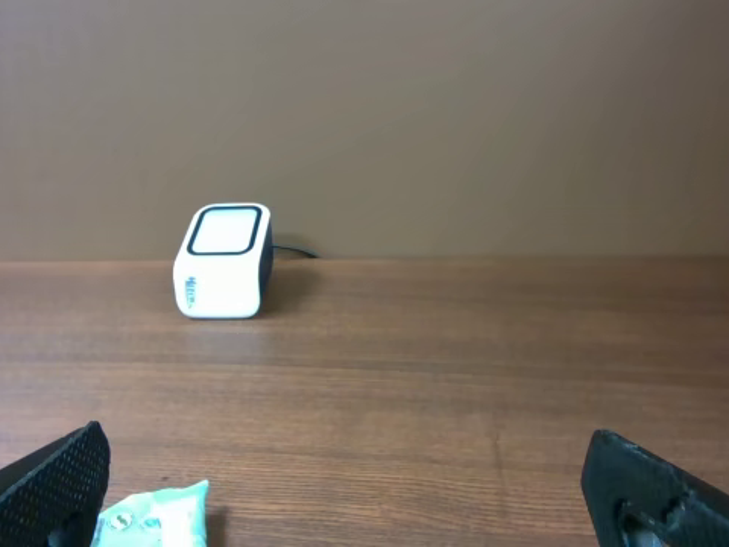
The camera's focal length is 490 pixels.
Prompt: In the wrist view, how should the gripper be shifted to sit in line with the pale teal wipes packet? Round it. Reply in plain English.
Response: Roughly 10 centimetres to the left and 16 centimetres down.

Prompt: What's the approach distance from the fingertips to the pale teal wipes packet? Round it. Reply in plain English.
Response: The pale teal wipes packet is 12 centimetres ahead.

